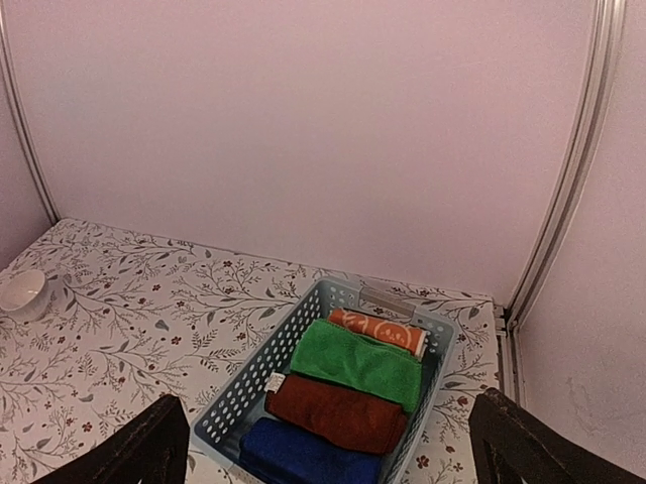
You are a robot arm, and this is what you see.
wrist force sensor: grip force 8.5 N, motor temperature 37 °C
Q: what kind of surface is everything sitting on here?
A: a white surface with a leafy print
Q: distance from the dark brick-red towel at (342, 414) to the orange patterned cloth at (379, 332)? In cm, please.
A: about 12.4 cm
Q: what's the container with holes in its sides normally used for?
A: storing or carrying things
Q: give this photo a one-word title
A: folded
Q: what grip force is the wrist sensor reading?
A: the grip force is 8.5 N.
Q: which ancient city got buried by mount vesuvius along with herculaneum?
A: pompeii
